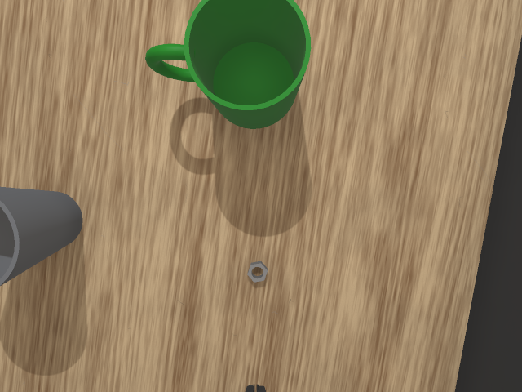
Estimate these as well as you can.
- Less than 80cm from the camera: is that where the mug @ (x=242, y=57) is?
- yes
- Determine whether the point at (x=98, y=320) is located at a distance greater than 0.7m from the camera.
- no
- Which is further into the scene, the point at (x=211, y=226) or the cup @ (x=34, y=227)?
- I'd go with the point at (x=211, y=226).
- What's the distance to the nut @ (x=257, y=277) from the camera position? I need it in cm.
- Around 34.2cm.
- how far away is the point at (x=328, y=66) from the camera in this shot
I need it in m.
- The depth is 0.335m.
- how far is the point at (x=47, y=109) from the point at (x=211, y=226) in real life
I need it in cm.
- They're about 17.9cm apart.
